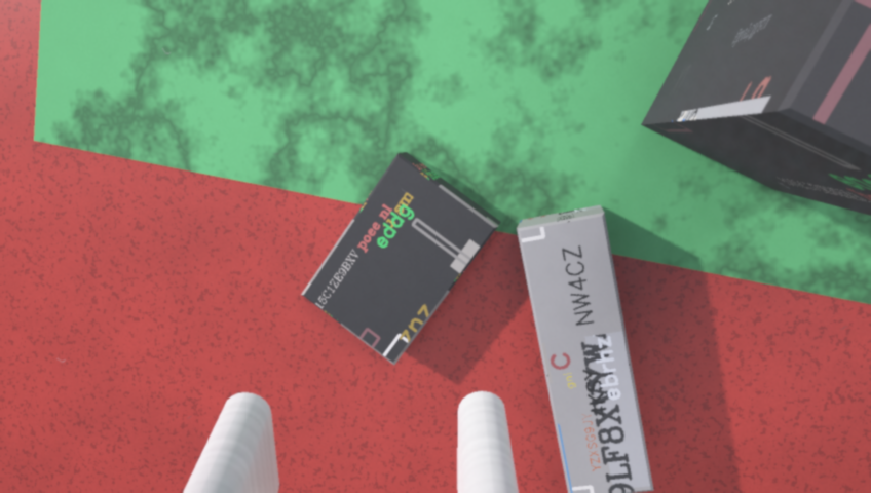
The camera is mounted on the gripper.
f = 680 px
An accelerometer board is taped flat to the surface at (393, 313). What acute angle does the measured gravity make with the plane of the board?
90 degrees
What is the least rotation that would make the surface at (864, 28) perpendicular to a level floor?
90 degrees
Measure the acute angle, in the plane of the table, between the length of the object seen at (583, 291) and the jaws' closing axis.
78 degrees
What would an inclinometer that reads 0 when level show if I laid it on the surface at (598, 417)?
0 degrees
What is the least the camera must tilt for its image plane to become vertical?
76 degrees
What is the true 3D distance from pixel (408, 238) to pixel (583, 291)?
0.057 m
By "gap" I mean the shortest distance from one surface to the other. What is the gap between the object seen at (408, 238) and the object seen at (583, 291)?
0.006 m
